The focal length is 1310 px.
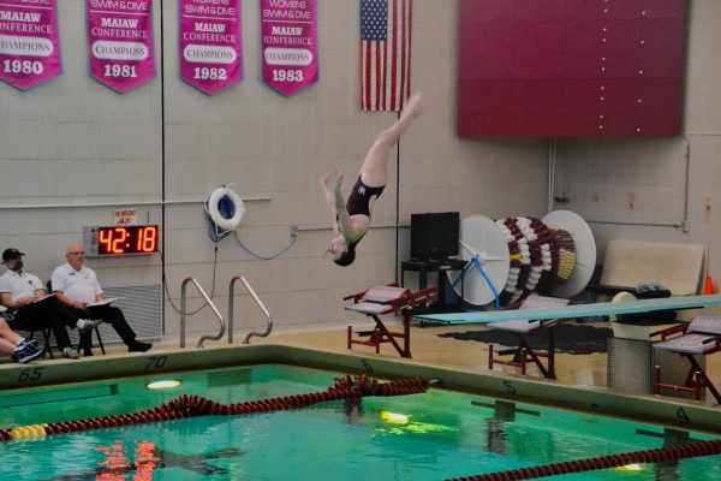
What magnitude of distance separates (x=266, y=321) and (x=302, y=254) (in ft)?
2.98

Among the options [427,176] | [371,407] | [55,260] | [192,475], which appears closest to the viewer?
[192,475]

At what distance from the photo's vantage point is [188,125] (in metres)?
14.5

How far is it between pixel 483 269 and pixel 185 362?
4.78m

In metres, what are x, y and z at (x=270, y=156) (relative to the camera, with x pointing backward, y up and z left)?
(-15.12, 0.96, 1.03)

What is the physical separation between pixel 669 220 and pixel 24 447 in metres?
9.16

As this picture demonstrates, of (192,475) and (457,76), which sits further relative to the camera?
(457,76)

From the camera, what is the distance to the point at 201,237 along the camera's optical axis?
14.6 m

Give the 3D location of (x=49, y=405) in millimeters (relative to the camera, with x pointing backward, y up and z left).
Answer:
(-11406, -1437, 2701)

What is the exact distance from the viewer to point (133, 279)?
14.2 meters

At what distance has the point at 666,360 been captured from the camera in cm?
1124

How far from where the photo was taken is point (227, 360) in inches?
509

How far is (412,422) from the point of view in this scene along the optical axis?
426 inches

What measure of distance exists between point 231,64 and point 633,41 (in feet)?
16.0

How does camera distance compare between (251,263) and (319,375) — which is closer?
(319,375)

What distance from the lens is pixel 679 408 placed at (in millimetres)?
10211

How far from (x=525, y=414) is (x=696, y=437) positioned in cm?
152

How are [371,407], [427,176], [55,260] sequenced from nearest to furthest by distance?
[371,407]
[55,260]
[427,176]

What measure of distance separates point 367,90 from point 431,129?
1109 millimetres

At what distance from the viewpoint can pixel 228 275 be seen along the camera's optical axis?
1488 centimetres

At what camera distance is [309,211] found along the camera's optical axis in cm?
1549

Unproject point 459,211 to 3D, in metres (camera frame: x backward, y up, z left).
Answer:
(-16.77, 0.38, -1.27)
